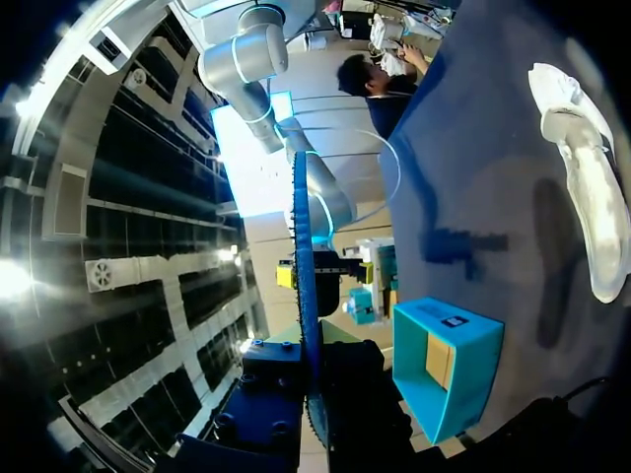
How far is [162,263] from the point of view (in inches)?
143.54

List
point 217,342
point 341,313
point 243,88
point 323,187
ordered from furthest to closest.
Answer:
point 217,342 > point 341,313 > point 323,187 > point 243,88

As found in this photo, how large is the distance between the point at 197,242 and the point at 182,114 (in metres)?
3.657

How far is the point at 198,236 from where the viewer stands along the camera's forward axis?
4911mm

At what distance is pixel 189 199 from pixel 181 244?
1184 mm

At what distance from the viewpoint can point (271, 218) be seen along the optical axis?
2.189 meters

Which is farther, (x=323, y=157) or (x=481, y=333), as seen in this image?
(x=323, y=157)

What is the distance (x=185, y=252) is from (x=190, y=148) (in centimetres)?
279.7

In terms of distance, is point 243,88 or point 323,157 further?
point 323,157

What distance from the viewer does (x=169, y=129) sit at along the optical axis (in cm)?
366.0

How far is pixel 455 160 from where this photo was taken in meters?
0.397

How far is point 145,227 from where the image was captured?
3.253 meters

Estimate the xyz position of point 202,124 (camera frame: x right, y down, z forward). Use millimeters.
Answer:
(-3284, -3468, 4847)

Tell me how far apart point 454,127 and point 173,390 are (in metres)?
5.574

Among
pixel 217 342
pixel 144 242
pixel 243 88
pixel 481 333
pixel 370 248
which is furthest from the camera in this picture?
pixel 217 342

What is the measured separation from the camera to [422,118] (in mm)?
487

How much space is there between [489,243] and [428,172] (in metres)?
0.309

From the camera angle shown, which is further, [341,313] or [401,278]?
[341,313]

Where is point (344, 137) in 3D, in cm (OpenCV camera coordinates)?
(33.4, -111.3, 202.1)

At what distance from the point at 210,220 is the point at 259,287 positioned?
392.2 cm

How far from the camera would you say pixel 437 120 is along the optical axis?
419 millimetres

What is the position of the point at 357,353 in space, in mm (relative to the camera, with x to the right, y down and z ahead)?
(17, 44, 72)

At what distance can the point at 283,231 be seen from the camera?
2.215m
